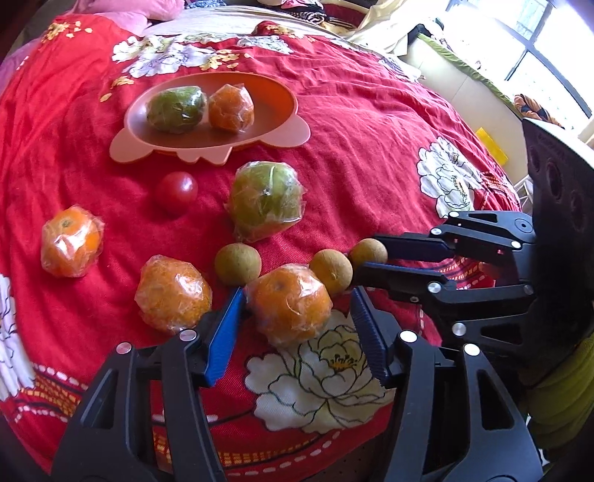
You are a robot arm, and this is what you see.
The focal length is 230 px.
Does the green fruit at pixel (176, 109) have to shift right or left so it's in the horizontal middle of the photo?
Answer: right
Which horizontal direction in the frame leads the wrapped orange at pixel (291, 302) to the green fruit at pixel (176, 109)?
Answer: left
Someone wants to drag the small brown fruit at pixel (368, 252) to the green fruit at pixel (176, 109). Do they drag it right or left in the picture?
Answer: left
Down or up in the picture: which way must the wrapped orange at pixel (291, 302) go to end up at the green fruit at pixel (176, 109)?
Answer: up
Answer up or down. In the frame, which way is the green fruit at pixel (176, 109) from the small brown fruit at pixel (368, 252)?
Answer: up
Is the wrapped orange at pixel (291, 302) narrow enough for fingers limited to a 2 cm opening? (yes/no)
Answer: no
